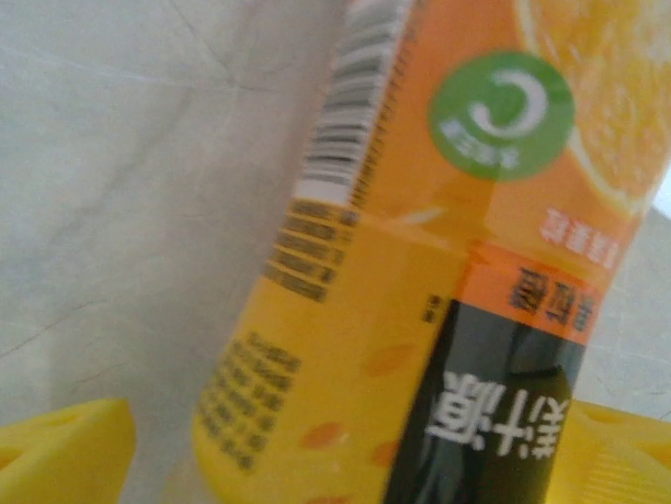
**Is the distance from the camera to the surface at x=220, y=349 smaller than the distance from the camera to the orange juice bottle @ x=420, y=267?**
No

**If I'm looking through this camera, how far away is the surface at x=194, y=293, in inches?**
4.0in

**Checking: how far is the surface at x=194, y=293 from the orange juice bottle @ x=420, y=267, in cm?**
6.4cm

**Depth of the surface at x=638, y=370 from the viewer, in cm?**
13.4cm

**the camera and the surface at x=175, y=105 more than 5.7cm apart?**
Yes

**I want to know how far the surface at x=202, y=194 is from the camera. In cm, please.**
9.9cm

